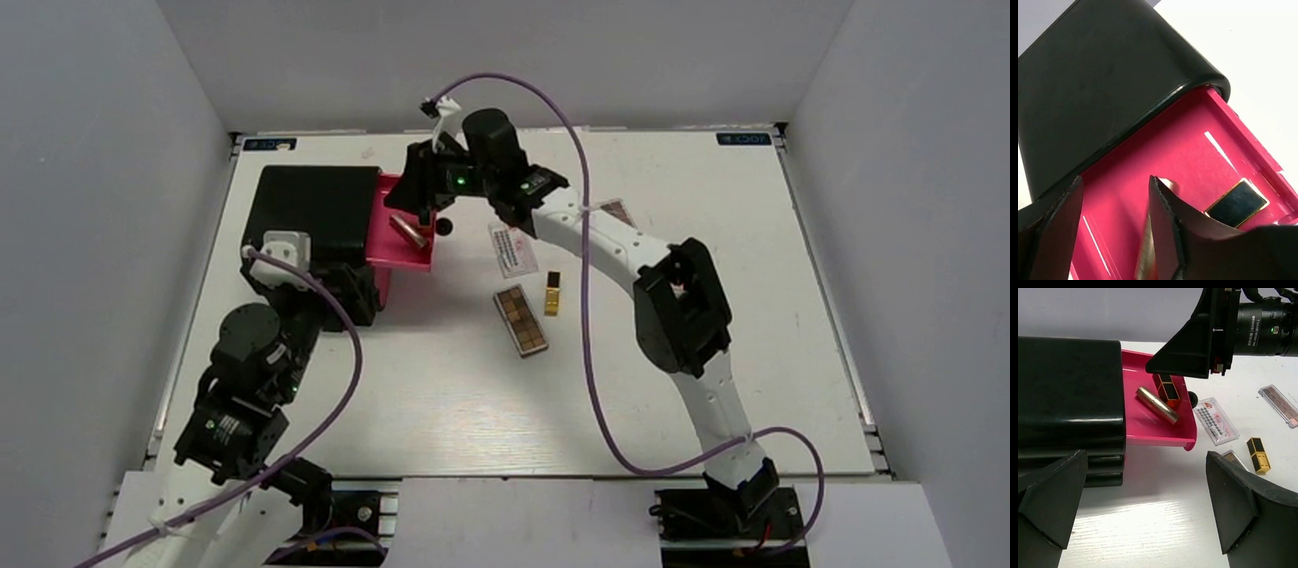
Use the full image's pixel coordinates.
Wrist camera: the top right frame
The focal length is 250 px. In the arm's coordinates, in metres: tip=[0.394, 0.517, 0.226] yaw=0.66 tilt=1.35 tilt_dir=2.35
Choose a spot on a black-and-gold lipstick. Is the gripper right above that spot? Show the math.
Black-and-gold lipstick: pixel (1236, 203)
Where the gripper would land: (1127, 188)
Offset right in the picture: about 0.061 m
Offset up in the picture: about -0.008 m
Picture right, in the arm's axes = (cos(yaw), sin(yaw)) = (cos(0.66), sin(0.66)) = (0.790, 0.613)
Picture up, in the arm's axes = (-sin(yaw), cos(yaw)) = (-0.613, 0.790)
Move = offset right * picture right + offset up * picture up = 0.061 * (0.790, 0.613) + (-0.008) * (-0.613, 0.790) = (0.053, 0.031) m
New position = tip + move = (0.394, 0.517) + (0.053, 0.031) = (0.447, 0.548) m
Distance to move = sqrt(0.053^2 + 0.031^2) = 0.061 m
Lined up (within 0.02 m)? 0.061 >= 0.02, so no
